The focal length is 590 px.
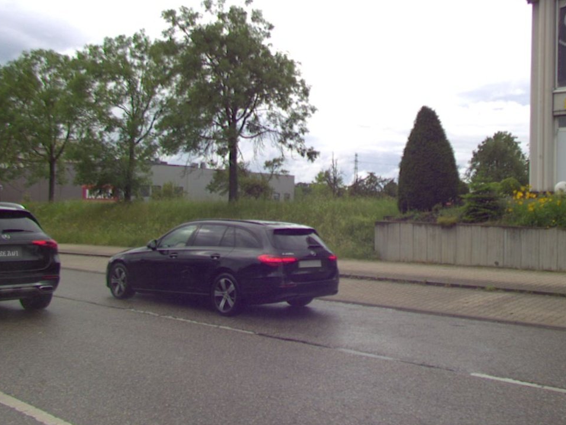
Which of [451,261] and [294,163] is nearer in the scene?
[451,261]

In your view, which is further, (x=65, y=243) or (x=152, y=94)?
(x=152, y=94)

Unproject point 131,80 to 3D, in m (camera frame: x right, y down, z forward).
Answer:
(-8.14, -6.96, 32.55)

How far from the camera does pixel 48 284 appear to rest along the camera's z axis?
7.42 m

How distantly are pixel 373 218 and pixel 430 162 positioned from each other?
3.28 m

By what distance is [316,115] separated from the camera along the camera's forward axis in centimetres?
3163

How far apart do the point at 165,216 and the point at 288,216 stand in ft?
30.0

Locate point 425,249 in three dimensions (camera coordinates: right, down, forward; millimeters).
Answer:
(4411, 1109, 17951)

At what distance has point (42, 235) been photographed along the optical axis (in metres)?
7.49

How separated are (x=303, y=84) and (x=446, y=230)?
1452 centimetres

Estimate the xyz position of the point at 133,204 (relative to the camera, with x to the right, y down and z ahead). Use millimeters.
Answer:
(-8721, -461, 35611)

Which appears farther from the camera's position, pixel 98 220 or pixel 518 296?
pixel 98 220

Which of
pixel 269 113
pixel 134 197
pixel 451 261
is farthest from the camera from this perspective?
pixel 134 197

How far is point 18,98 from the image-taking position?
4690 cm

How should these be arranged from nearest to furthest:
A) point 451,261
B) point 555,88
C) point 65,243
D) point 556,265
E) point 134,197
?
point 65,243, point 556,265, point 451,261, point 555,88, point 134,197

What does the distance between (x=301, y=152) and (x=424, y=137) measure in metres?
7.57

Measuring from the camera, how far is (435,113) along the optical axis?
67.1 feet

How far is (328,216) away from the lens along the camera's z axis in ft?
76.0

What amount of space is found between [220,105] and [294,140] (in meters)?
4.23

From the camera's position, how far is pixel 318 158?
26.2 meters

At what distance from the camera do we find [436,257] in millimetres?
17759

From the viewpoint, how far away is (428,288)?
12240mm

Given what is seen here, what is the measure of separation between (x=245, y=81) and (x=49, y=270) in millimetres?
18103
